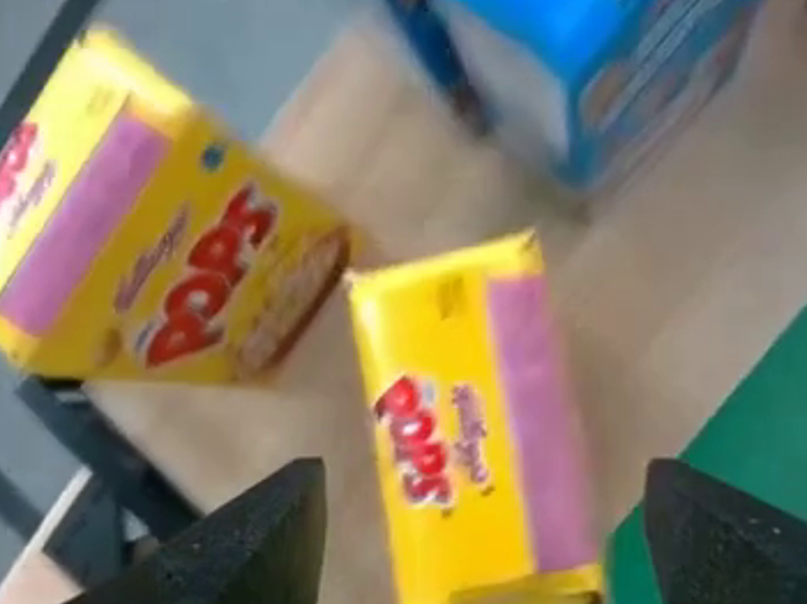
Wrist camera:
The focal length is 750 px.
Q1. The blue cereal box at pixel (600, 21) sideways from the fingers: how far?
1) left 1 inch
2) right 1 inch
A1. 2

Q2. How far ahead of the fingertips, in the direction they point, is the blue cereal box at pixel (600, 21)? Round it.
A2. 2 inches

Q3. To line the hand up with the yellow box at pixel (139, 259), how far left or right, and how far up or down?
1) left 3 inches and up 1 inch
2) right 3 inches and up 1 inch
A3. 1

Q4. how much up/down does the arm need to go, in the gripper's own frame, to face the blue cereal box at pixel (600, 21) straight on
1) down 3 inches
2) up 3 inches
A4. 2

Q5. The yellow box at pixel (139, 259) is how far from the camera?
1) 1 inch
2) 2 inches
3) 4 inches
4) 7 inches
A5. 4

